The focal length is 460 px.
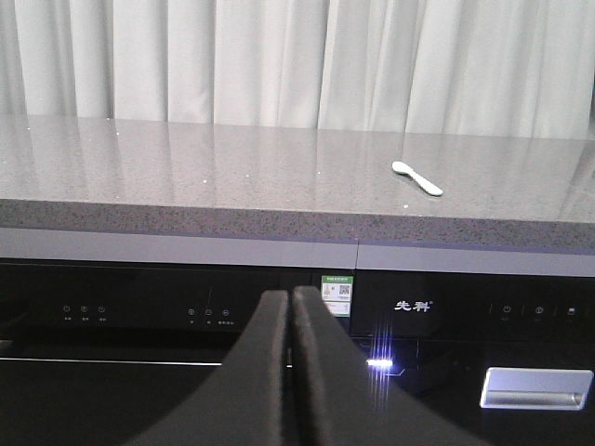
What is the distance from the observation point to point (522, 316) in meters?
0.673

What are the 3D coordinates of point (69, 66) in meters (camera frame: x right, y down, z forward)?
(-0.563, -0.359, 1.213)

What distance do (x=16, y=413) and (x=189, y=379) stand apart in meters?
0.273

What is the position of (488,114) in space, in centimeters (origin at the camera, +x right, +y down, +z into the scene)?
(52.2, -23.2, 120.3)

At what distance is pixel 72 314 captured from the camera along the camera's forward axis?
66.1cm

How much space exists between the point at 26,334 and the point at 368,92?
913 millimetres

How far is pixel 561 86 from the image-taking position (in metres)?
1.184

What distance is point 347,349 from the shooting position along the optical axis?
88mm

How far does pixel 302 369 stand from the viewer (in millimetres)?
97

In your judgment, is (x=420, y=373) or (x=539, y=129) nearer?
(x=420, y=373)

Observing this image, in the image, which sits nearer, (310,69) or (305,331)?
(305,331)

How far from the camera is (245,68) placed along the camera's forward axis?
1164mm

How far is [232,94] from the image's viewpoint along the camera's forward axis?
1182 mm

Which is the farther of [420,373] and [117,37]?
[117,37]

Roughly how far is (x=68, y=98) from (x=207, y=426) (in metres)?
1.344

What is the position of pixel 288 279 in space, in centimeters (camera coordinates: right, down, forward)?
(0.3, 10.5, 65.1)

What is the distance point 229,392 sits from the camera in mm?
73

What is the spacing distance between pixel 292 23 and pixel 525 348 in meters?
0.845

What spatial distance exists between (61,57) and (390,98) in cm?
85.3

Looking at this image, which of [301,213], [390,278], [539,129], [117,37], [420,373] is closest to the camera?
[301,213]

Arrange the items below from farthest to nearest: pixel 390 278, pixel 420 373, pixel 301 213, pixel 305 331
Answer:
pixel 420 373
pixel 390 278
pixel 301 213
pixel 305 331

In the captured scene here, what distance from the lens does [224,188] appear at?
0.681 meters

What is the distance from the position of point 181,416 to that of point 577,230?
2.205 ft
